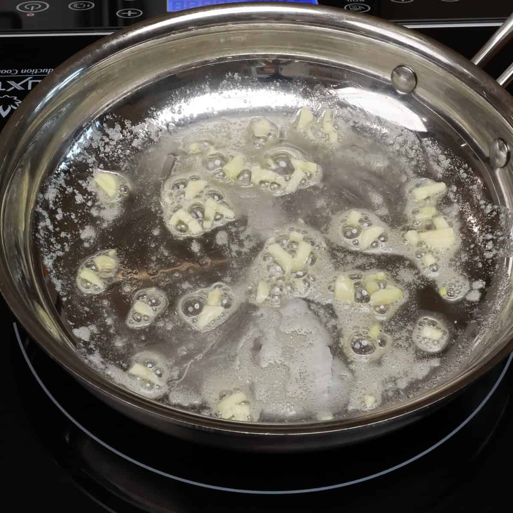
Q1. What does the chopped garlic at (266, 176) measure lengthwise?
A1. 15 mm.

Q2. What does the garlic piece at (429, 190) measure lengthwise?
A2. 14 mm.

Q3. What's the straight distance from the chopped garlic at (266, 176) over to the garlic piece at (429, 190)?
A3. 67 mm.

